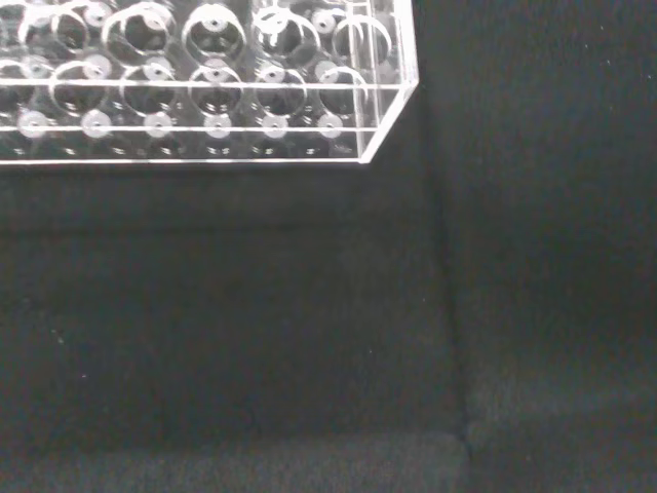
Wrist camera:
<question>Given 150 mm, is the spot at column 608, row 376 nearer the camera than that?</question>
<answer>nope</answer>
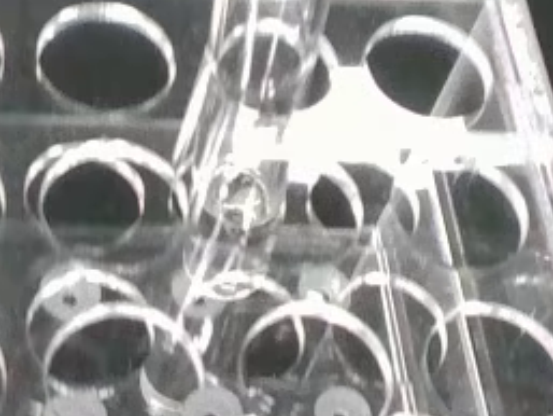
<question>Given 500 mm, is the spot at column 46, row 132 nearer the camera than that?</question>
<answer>yep</answer>
